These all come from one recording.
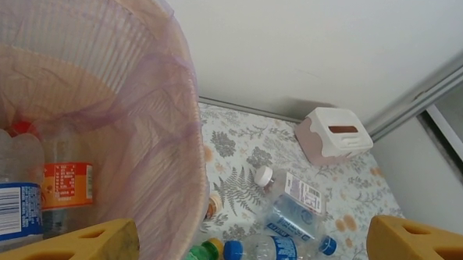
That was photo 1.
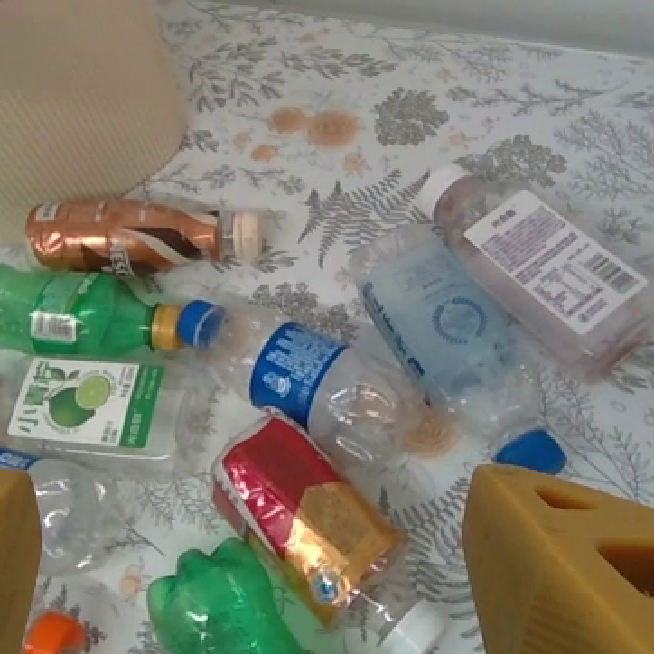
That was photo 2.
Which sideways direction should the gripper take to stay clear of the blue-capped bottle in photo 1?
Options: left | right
left
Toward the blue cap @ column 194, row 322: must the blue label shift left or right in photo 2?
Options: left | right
left
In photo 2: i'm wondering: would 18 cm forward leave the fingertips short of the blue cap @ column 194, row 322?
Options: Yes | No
Yes
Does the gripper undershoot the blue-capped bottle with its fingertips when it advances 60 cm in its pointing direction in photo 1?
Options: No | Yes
No
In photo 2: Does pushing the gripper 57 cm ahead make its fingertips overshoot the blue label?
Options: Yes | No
Yes
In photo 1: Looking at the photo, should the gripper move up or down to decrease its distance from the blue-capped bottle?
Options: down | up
down
